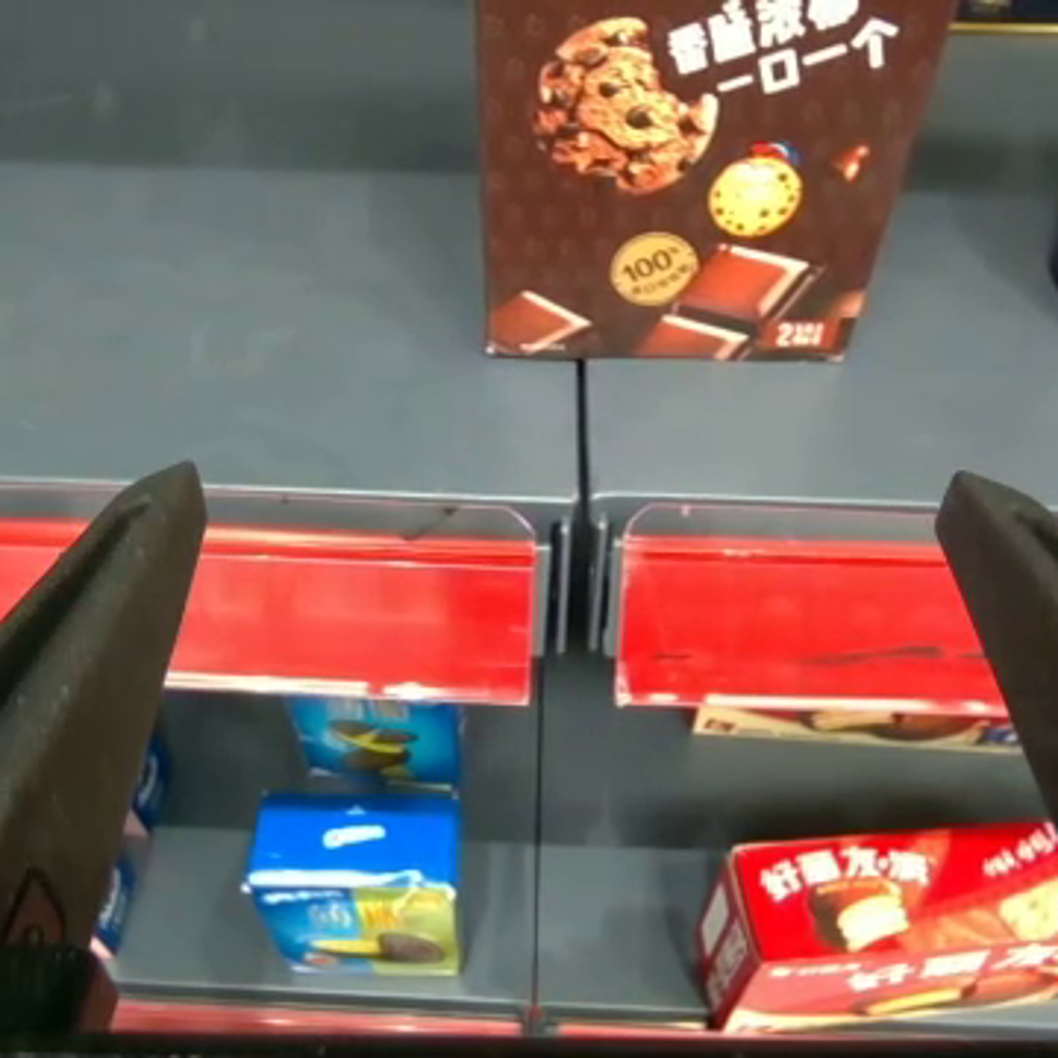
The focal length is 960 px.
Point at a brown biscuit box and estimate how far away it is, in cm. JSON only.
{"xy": [700, 121], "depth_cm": 20.5}
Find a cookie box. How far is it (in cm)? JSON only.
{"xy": [354, 853], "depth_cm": 47.2}
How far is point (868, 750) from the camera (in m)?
0.642
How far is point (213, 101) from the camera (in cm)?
33.3
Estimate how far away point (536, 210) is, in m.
0.221
